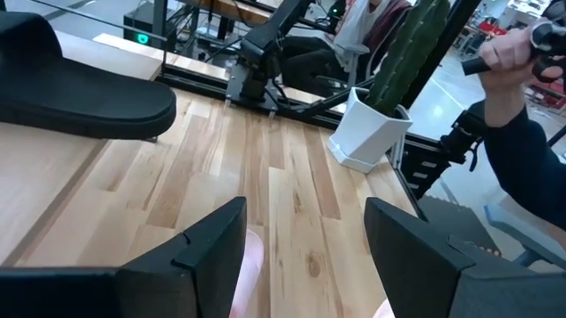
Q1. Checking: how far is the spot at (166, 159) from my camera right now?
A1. approx. 485 millimeters

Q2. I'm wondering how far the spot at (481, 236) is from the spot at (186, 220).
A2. approx. 2408 millimeters

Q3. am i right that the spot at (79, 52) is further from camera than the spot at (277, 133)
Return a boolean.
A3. false

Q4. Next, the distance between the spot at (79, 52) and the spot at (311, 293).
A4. approx. 439 millimeters

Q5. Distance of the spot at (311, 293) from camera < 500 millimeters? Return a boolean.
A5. true

